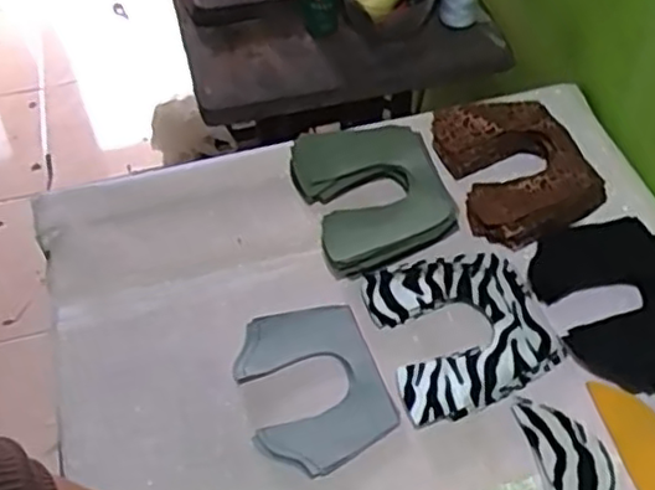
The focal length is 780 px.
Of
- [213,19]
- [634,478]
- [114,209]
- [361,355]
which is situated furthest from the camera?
[213,19]

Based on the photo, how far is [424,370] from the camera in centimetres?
65.9

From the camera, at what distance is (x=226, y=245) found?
0.775 metres

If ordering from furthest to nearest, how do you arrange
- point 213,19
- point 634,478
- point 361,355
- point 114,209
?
1. point 213,19
2. point 114,209
3. point 361,355
4. point 634,478

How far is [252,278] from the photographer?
75.2 centimetres

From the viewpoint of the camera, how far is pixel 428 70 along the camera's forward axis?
95.0 centimetres

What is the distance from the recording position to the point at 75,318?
0.732 meters

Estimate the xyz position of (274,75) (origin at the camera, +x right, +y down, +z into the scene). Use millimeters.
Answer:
(-63, -204, 938)

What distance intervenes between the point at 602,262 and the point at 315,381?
292mm

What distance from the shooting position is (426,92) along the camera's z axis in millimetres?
962

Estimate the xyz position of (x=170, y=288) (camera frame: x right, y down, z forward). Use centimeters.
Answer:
(-15.1, 4.2, 75.4)

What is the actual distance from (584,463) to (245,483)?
10.50 inches

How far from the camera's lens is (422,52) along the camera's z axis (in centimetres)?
95.1

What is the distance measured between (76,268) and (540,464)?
47.5cm

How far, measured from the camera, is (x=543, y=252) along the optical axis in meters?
0.748

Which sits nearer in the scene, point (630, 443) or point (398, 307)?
point (630, 443)

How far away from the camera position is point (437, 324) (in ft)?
2.283

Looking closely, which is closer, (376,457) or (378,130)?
(376,457)

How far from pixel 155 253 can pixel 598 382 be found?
1.414 feet

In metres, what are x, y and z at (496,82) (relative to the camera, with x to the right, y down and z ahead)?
(0.210, -0.201, 0.965)

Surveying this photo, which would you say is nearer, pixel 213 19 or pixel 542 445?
pixel 542 445

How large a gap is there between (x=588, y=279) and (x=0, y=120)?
1683 millimetres

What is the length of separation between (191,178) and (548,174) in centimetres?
36.5
